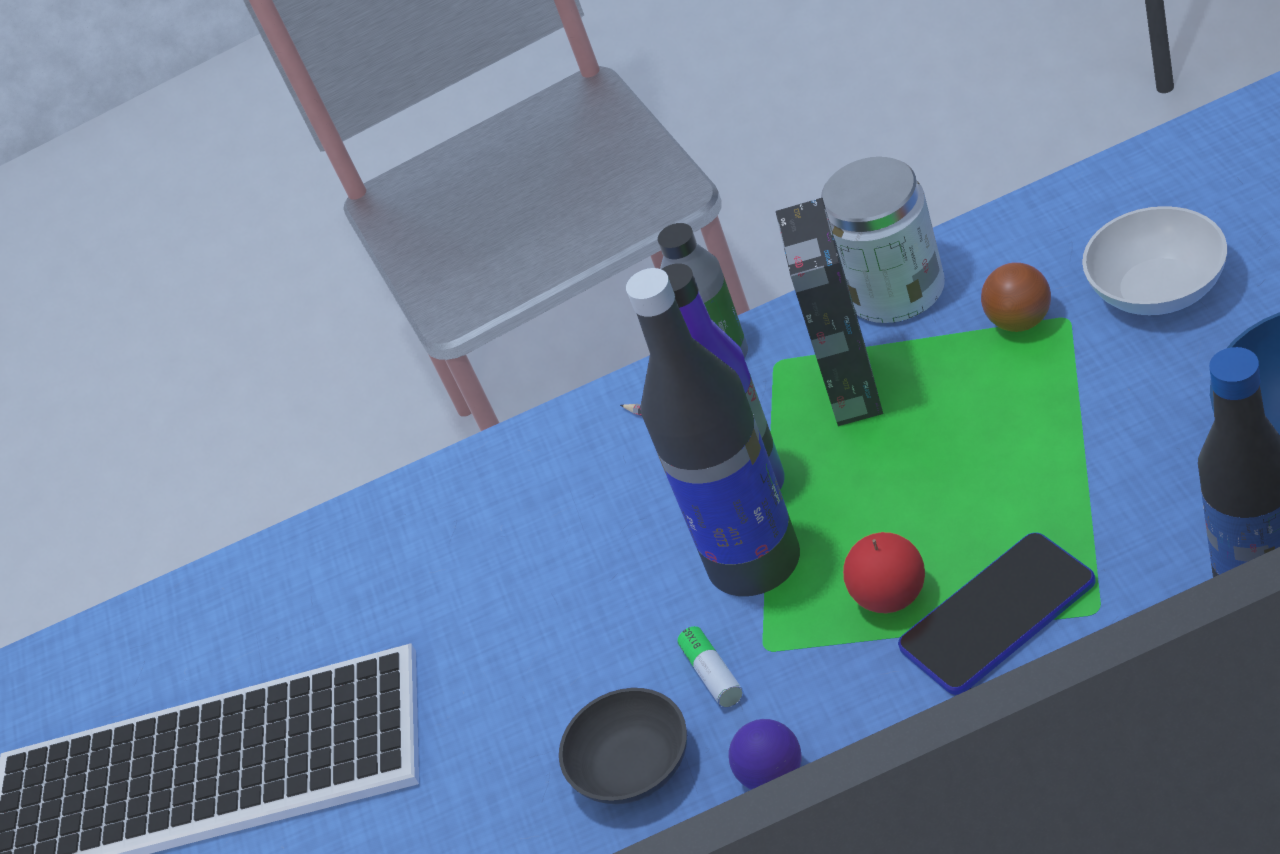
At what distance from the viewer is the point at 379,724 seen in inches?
61.48

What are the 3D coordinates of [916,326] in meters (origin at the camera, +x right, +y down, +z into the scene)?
(0.234, -0.085, 1.710)

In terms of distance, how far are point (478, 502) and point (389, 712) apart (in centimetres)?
22.6

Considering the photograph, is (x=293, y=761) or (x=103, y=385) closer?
(x=293, y=761)

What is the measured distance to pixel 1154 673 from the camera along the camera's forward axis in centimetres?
85.4

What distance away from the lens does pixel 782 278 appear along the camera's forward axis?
3199 mm

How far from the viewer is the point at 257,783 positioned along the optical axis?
155.3cm

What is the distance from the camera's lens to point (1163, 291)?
1.65 metres

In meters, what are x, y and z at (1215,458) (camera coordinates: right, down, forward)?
(0.376, 0.021, 1.321)

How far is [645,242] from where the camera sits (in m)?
2.63

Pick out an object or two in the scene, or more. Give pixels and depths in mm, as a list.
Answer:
- box (828, 311): 1566 mm
- phone (996, 612): 1474 mm

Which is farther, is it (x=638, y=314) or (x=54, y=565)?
(x=54, y=565)

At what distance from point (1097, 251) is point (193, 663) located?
0.82 meters

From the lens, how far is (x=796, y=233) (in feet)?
5.14

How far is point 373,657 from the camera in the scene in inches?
63.41

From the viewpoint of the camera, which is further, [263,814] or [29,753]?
[29,753]

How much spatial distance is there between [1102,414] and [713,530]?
12.97 inches

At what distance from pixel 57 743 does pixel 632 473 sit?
517 mm
